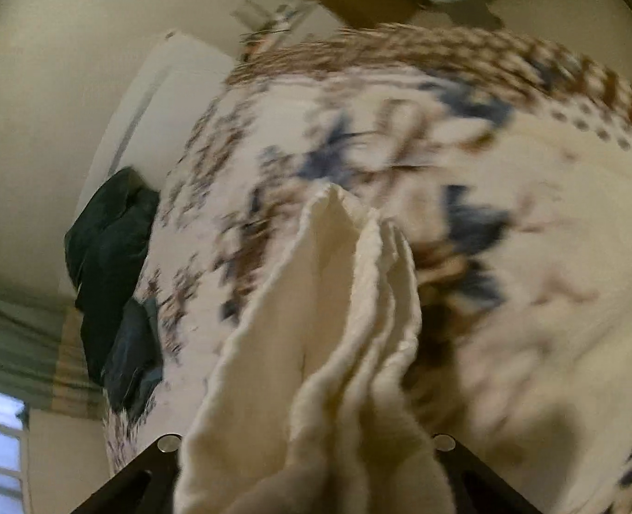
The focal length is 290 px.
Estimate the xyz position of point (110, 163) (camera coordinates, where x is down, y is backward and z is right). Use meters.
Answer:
(-0.522, -1.139, -1.051)

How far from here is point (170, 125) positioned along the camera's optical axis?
118.7 centimetres

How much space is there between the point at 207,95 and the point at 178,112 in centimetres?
16.6

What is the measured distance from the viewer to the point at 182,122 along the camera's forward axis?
3.936 ft

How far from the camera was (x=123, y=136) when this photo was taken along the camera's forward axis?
3.671 feet

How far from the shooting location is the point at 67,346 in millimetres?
1275

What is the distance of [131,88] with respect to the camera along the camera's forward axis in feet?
3.392

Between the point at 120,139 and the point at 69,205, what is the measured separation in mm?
481

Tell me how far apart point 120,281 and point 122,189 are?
58.9cm

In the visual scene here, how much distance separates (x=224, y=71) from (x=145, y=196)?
2.585 feet

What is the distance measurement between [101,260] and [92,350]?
0.393 m

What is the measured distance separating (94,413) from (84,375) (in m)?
0.283

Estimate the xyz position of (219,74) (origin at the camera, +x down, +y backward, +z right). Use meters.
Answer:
(-0.937, -1.169, -0.469)

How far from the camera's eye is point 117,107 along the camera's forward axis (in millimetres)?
1046

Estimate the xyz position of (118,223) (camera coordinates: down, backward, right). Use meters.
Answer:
(-0.175, -1.056, -0.882)

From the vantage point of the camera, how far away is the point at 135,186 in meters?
1.234

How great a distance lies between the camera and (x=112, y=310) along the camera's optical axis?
876 millimetres

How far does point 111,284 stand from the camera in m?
0.871
